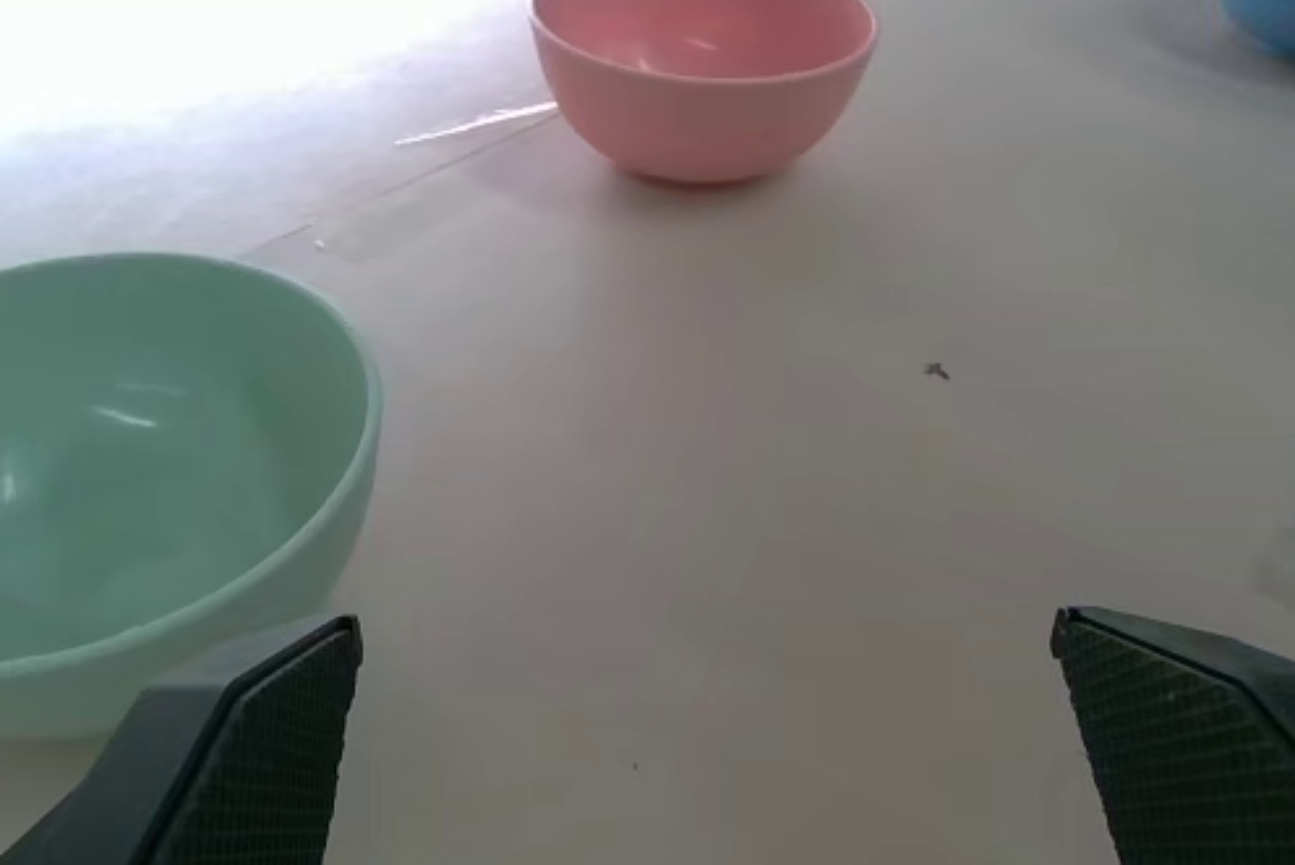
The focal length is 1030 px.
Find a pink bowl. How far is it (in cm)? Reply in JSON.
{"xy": [630, 43], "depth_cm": 40.8}
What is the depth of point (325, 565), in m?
0.201
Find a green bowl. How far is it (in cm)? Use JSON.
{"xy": [69, 474], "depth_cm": 25.0}
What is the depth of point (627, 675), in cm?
23.2
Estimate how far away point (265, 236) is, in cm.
35.3
